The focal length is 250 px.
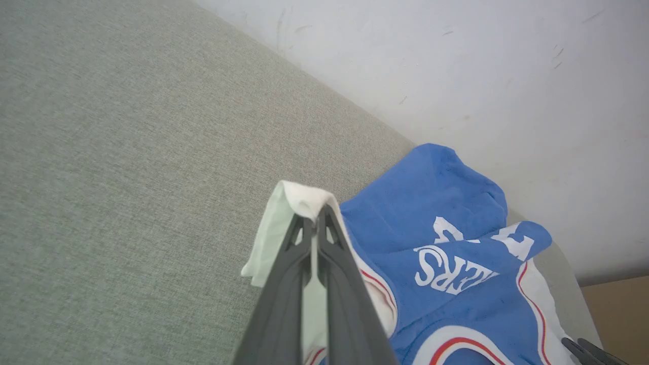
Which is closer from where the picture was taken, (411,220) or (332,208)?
(332,208)

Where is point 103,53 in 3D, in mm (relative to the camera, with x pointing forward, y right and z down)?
(201, -183, -102)

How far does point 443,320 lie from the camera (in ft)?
0.721

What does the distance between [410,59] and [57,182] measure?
0.478 m

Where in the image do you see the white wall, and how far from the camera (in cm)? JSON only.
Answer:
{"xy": [456, 50], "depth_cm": 40.9}

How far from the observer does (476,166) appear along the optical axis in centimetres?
58.8

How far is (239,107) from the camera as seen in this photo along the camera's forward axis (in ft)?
0.791

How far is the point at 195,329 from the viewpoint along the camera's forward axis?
13.8 cm

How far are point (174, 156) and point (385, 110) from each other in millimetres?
436

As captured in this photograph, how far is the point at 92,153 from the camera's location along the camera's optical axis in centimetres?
15.6

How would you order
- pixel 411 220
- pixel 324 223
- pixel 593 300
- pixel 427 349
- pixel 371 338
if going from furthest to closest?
1. pixel 593 300
2. pixel 411 220
3. pixel 427 349
4. pixel 324 223
5. pixel 371 338

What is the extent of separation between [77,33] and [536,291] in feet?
1.930

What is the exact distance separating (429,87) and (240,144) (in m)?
0.398

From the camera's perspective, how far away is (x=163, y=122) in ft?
0.627

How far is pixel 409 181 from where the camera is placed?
0.291m

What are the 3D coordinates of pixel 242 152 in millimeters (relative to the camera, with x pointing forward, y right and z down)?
(211, -68, -19)

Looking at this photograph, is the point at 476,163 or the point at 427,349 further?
the point at 476,163

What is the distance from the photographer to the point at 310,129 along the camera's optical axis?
0.279 meters
